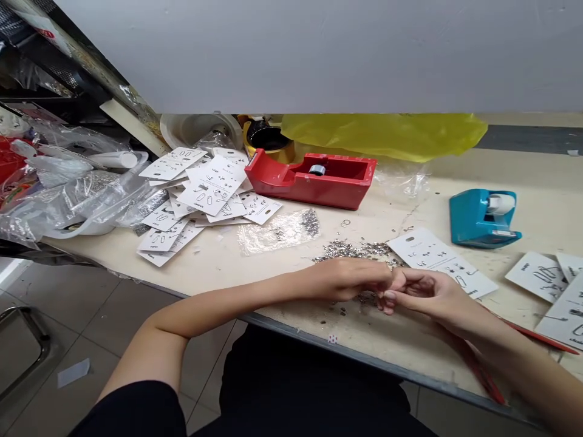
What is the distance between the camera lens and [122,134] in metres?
0.392

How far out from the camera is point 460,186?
37.5cm

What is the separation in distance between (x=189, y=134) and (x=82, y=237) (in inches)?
15.38

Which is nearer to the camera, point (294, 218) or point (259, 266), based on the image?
point (259, 266)

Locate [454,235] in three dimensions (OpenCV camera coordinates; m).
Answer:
(0.255, 0.036, 0.324)

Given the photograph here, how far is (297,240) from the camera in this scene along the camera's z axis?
34.7cm

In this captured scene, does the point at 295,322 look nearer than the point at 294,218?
Yes

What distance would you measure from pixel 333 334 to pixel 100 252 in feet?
1.565

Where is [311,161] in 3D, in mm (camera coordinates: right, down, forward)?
(32, -125, 320)

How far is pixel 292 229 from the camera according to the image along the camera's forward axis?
35.9 cm

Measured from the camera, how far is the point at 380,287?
225 millimetres

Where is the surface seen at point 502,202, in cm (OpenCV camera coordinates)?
(28.6, -2.9, 28.7)

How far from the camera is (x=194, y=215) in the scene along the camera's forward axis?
37.7 centimetres

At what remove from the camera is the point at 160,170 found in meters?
0.335

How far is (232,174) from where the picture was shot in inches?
13.72

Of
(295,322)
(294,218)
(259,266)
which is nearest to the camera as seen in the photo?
(295,322)

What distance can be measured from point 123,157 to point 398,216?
548 mm

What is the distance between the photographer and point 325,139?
1.128 feet

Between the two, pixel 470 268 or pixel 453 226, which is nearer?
pixel 470 268

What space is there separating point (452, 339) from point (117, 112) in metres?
0.687

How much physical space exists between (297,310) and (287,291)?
82mm

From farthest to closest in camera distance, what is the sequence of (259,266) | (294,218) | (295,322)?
(294,218) > (259,266) > (295,322)

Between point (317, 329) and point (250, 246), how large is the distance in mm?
195
